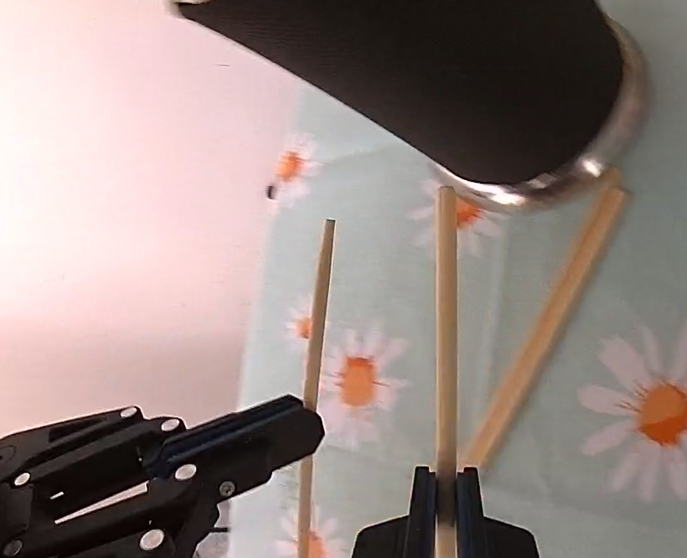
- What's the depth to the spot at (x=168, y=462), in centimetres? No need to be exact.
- approximately 15 cm
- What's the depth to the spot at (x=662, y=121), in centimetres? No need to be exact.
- approximately 18 cm
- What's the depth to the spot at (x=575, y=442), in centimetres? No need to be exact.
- approximately 18 cm
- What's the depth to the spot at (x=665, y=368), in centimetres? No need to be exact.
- approximately 16 cm
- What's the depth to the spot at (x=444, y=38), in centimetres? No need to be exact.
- approximately 12 cm
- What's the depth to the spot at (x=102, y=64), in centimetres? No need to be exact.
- approximately 121 cm
